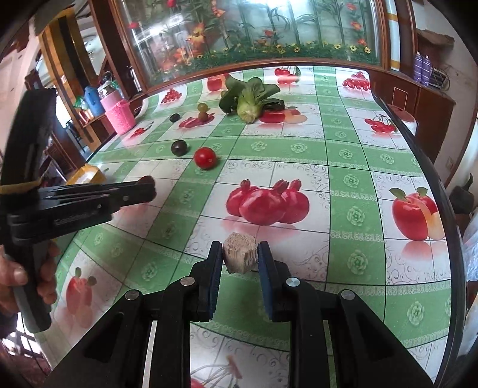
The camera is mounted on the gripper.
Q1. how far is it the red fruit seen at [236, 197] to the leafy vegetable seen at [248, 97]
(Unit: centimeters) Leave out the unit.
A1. 20.8

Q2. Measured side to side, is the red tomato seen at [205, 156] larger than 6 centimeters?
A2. no

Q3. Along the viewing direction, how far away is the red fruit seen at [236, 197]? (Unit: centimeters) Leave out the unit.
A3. 20.4

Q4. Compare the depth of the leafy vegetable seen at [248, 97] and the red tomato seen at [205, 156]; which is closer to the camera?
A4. red tomato

